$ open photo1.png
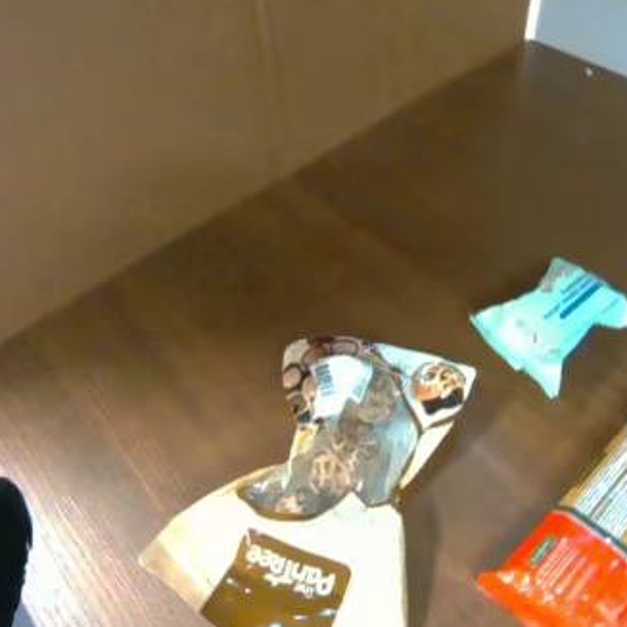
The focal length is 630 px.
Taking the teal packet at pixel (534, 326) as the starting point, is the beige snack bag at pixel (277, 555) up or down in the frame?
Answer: down
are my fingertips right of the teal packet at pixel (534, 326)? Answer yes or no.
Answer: no
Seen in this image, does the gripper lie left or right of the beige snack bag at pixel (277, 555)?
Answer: right
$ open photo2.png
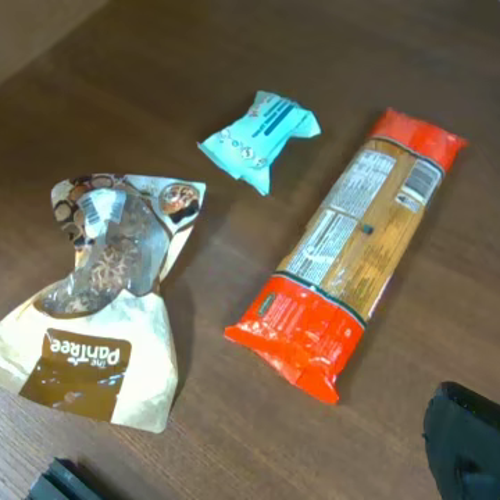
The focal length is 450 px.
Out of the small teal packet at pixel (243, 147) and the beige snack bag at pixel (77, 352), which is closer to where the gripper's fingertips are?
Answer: the beige snack bag
